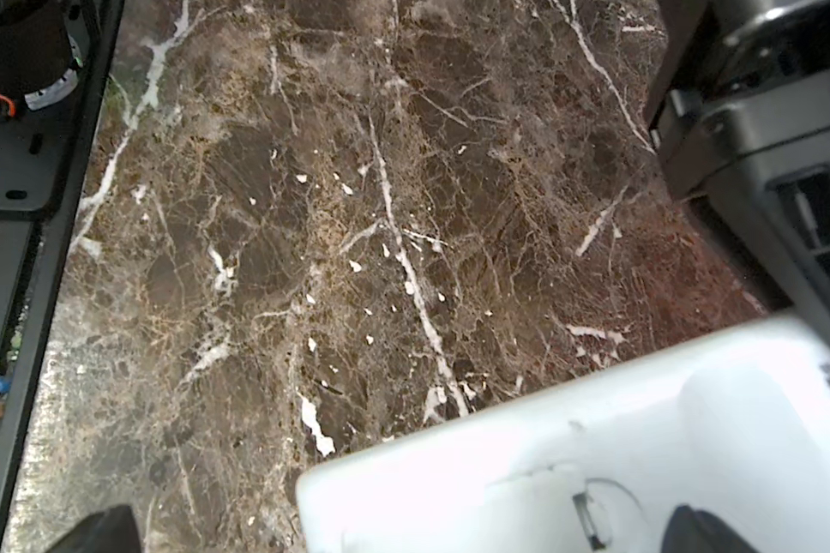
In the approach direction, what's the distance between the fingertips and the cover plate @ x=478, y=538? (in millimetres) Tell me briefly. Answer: Looks like 22 millimeters.
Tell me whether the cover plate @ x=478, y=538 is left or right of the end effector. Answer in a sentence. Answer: Pretty sure it's right.
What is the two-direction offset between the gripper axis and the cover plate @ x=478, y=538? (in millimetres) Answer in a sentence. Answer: It's 19 millimeters to the right and 30 millimeters down.
